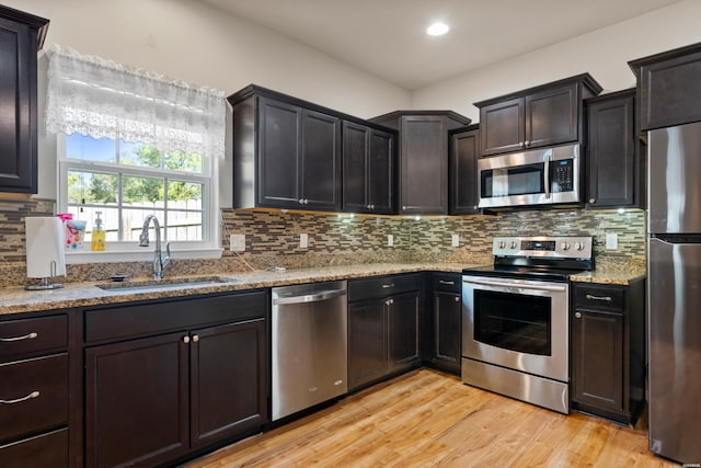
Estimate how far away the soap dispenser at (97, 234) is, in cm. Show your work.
Edges: (99, 211), (98, 251)
Physical span: about 24.1 cm
Span in pixels = sqrt((99 - 98)^2 + (251 - 211)^2) = 40 px
Focal length: about 390 px
Depth = focal length * physical span / span in pixels = 390 * 24.1 / 40 = 235.0 cm
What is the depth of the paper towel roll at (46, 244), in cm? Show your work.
Edges: (44, 216), (46, 277)
Physical span: about 31.1 cm
Span in pixels = sqrt((46 - 44)^2 + (277 - 216)^2) = 61 px
Depth = focal length * physical span / span in pixels = 390 * 31.1 / 61 = 198.8 cm
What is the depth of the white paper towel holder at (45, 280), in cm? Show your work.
Edges: (25, 287), (62, 287)
Physical span: about 19.4 cm
Span in pixels = 62 - 25 = 37 px
Depth = focal length * physical span / span in pixels = 390 * 19.4 / 37 = 204.5 cm
